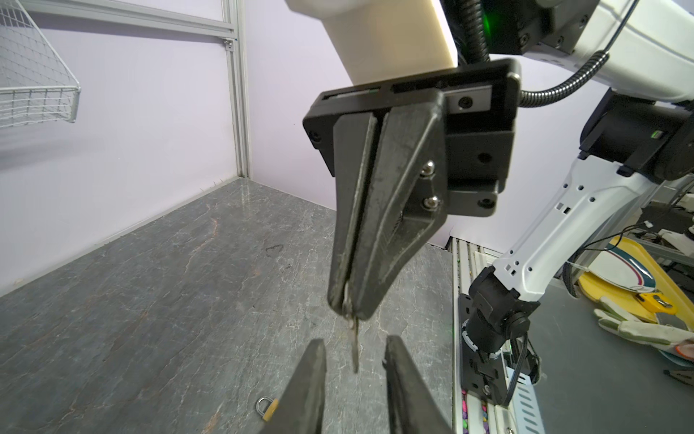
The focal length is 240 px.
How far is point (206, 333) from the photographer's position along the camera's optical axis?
38.9 centimetres

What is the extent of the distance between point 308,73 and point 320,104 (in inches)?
24.56

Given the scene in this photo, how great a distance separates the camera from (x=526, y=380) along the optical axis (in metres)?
0.411

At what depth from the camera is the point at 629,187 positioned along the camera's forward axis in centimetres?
27.6

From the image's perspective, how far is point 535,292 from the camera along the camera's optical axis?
0.340m

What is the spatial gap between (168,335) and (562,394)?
25.20 inches

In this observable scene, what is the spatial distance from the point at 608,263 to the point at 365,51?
0.938m

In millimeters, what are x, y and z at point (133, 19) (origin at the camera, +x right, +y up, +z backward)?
(-403, 335, -449)

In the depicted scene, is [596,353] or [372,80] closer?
[372,80]

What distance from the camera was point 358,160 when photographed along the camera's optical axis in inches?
3.96

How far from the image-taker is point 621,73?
8.26 inches

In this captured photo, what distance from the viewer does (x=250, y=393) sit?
1.101 ft

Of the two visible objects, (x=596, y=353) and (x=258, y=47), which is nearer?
(x=596, y=353)

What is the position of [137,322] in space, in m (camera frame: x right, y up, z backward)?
(-0.342, -0.161, -0.387)

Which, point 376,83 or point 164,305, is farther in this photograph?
point 164,305

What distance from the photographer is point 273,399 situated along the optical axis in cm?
33.3
